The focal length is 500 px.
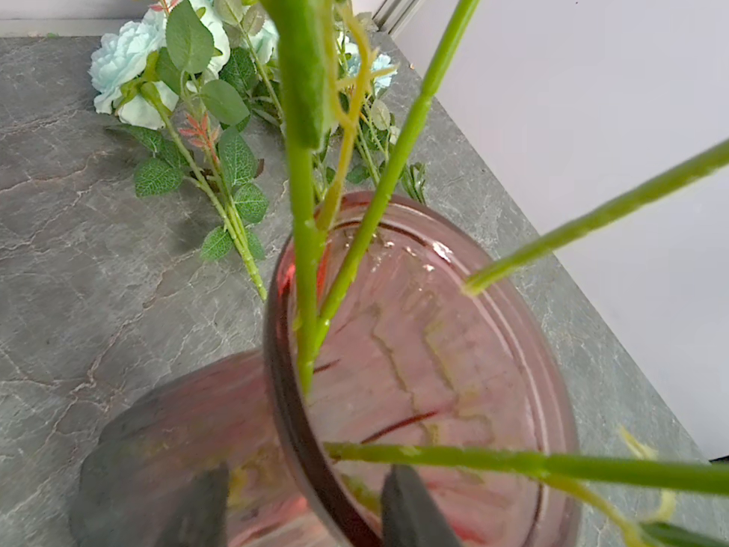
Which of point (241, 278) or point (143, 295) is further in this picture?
point (241, 278)

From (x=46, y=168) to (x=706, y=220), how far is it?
0.68 m

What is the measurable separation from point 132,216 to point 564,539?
304mm

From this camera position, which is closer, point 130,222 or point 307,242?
point 307,242

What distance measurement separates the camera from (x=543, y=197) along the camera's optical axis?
712mm

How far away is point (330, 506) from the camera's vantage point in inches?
4.01

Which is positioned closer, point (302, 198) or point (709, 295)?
point (302, 198)

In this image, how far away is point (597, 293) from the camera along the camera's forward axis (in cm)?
72.5

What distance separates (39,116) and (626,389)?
669 mm

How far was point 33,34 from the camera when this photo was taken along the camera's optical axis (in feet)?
1.13

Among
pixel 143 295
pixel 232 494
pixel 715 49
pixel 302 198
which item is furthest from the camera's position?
pixel 715 49

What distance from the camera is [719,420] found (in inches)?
27.97

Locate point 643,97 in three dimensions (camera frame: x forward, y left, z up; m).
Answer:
(0.620, -0.317, 0.194)

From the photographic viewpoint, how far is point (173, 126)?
341mm

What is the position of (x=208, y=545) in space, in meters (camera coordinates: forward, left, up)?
(0.081, 0.025, -0.040)

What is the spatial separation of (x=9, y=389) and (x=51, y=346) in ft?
0.10

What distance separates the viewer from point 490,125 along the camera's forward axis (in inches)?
28.33

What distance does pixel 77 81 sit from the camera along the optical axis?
1.145ft

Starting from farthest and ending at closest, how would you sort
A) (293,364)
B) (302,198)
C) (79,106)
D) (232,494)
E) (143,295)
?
1. (79,106)
2. (143,295)
3. (232,494)
4. (293,364)
5. (302,198)

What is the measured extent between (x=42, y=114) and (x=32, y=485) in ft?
0.75

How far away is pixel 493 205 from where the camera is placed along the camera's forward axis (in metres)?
0.68

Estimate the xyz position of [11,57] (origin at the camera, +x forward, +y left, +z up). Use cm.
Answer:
(32.1, 26.0, 14.8)

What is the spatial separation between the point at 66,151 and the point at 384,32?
1.803 ft
